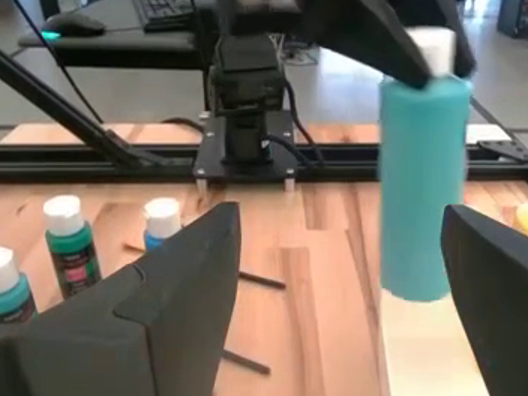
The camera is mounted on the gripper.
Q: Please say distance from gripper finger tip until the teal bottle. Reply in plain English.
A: About 16.2cm from the teal bottle.
